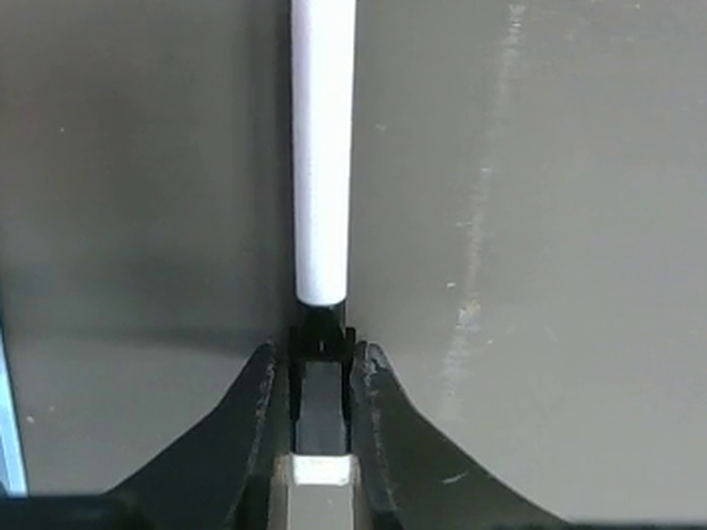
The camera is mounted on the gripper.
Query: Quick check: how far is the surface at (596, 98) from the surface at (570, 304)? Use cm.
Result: 4.0 cm
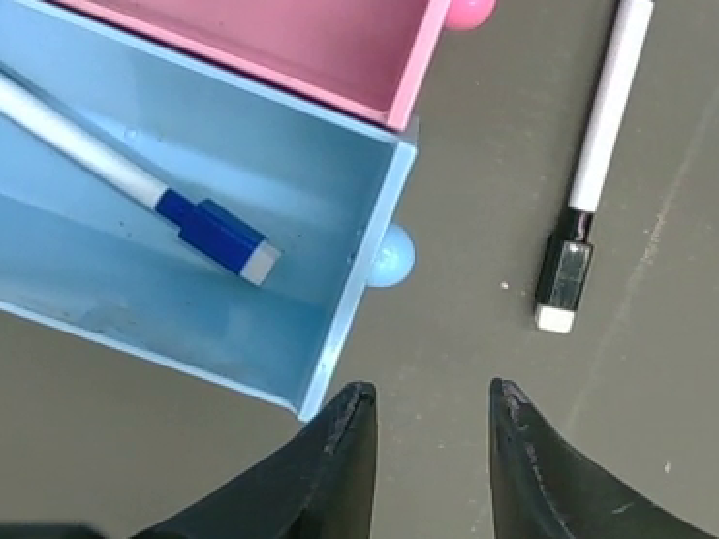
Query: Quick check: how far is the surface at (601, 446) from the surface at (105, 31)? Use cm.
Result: 20.7 cm
